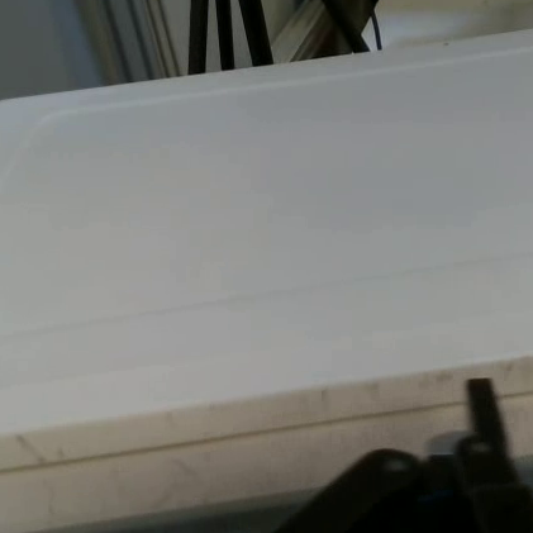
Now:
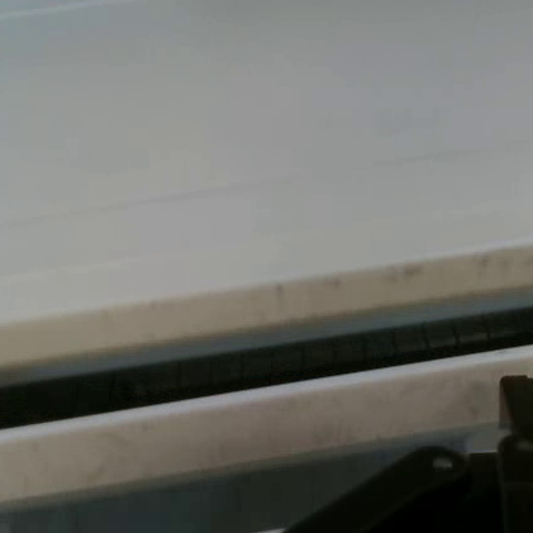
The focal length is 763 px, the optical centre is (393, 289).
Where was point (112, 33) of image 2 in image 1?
[164, 132]
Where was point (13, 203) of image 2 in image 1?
[84, 304]
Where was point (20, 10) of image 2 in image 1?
[78, 106]
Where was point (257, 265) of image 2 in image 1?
[305, 369]
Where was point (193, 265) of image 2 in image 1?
[247, 368]
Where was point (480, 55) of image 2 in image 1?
[502, 161]
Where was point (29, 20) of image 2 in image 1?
[87, 117]
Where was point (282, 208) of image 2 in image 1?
[326, 313]
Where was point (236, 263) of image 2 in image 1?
[286, 367]
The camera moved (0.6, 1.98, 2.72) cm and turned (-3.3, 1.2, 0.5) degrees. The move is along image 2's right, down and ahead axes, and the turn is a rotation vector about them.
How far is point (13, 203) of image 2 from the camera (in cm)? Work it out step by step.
Same point in image 1: (84, 304)
Lens distortion: small
Without the rotation = (84, 304) rotated by (3.3, -1.2, -0.5) degrees = (65, 263)
Disparity in y = 263 - 203 = 60 px
Pixels from centre = 263 - 289 = -26 px
Depth = (focal length * move down - pixels from centre * move ahead) / disparity = (763 * 1.98 - (-26) * 2.72) / 60 = (1510.74 - (-70.72)) / 60 = 1581.46 / 60 = 26.4 cm
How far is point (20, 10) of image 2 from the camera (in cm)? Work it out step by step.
Same point in image 1: (78, 106)
Lens distortion: small
Without the rotation = (78, 106) rotated by (3.3, -1.2, -0.5) degrees = (52, 60)
Disparity in y = 60 - 10 = 50 px
Pixels from centre = 60 - 289 = -229 px
Depth = (focal length * move down - pixels from centre * move ahead) / disparity = (763 * 1.98 - (-229) * 2.72) / 50 = (1510.74 - (-622.88)) / 50 = 2133.62 / 50 = 42.7 cm
